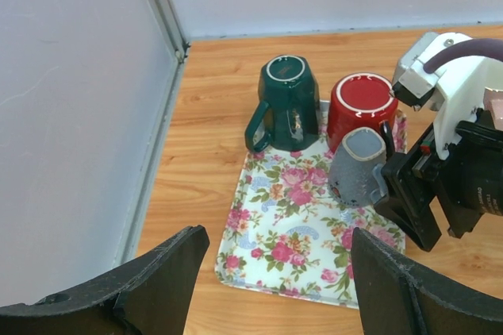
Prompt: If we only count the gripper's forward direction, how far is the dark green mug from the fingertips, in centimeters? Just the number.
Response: 27.3

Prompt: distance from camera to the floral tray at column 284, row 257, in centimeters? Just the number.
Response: 41.2

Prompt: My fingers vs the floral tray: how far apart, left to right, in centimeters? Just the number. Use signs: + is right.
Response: +0.9

